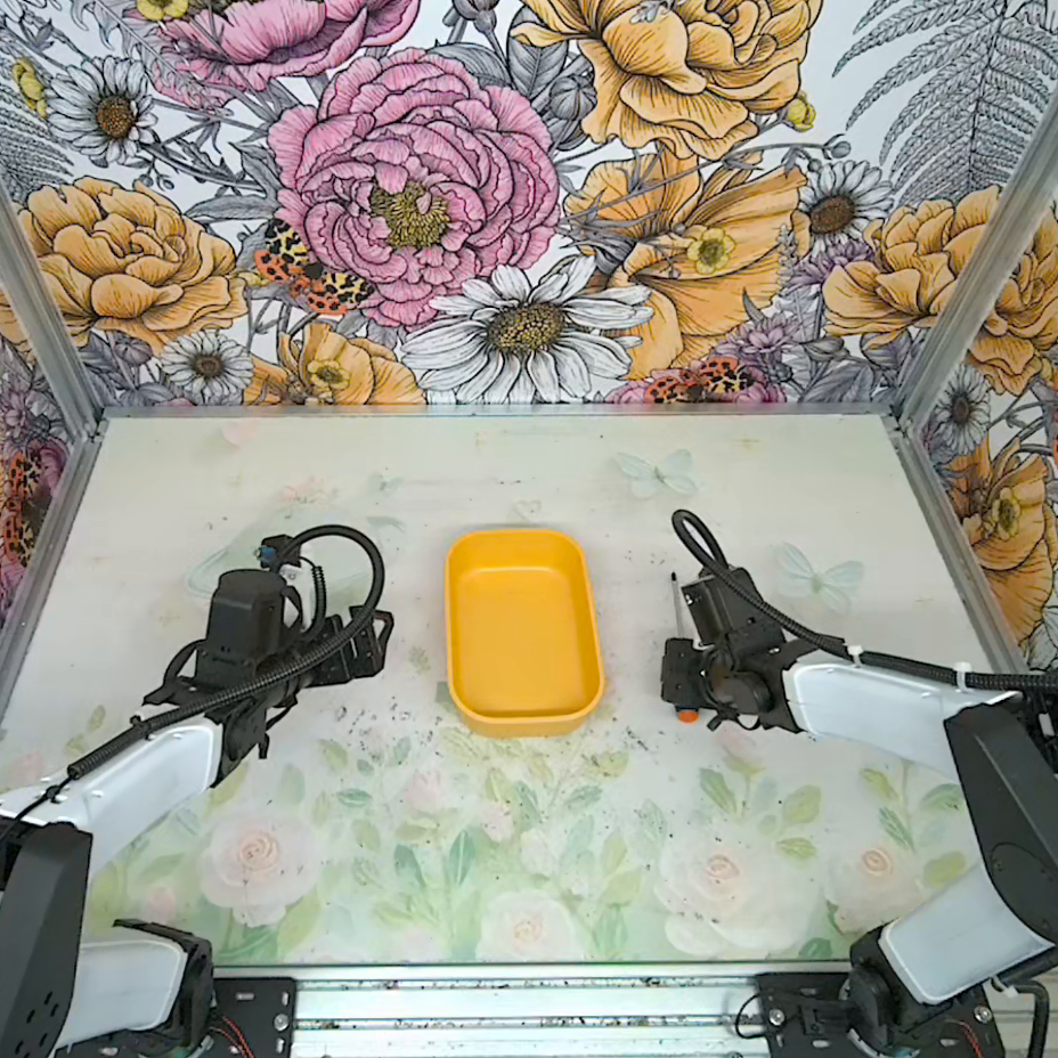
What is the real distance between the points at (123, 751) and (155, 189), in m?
0.710
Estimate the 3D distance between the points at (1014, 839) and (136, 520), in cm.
98.3
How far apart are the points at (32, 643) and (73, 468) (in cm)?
33.0
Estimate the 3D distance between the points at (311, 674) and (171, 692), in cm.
15.6
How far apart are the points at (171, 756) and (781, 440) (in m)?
0.945
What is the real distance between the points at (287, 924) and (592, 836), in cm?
30.3
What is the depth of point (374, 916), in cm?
81.6
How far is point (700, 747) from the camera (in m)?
0.922
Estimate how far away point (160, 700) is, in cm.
64.9
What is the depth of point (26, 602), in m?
1.095
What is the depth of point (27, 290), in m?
1.082
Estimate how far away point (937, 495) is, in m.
1.208
